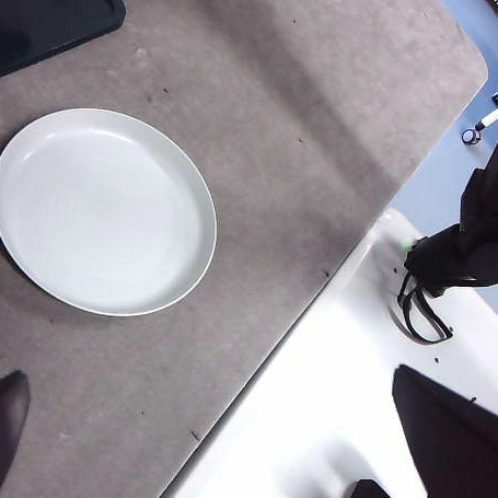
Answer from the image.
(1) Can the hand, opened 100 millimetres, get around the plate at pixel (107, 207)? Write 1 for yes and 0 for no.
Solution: 0
